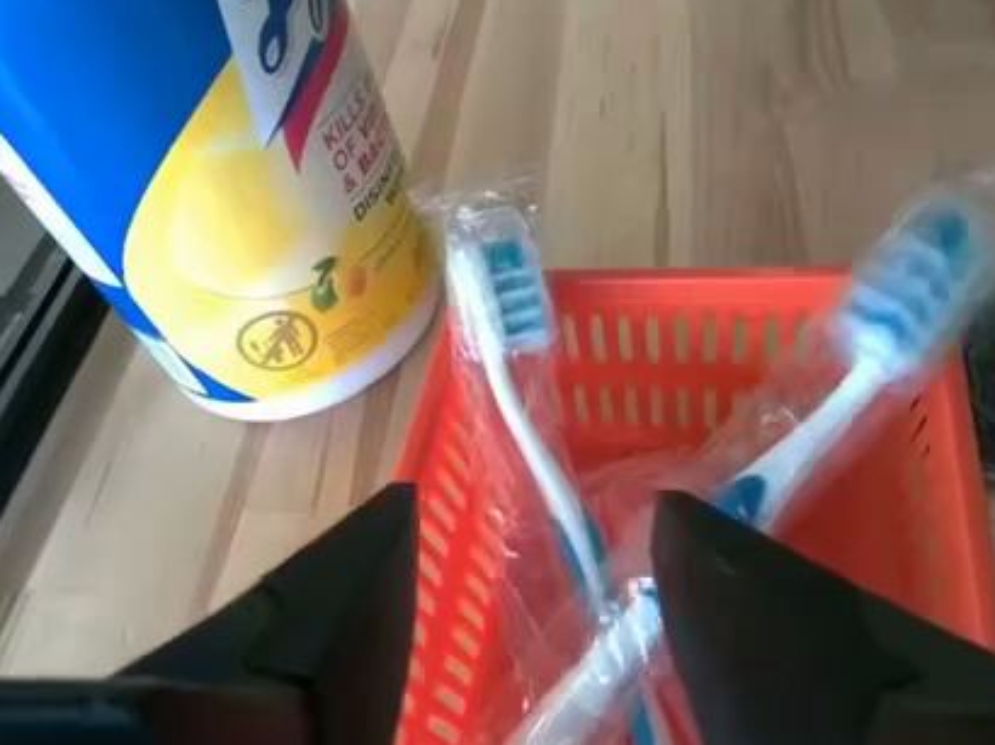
> how far should the hand go to the side and up or down to be in front of the orange tray near column 671, row 336
A rough figure will do.
Right by 4 centimetres / up by 0 centimetres.
> Looking at this frame, how far are the fingertips from the toothbrush near column 493, row 268? A rough figure will do.
10 centimetres.
> Tell me how much farther the gripper must advance to line up with the orange tray near column 671, row 336. A rough figure will do.
10 centimetres.
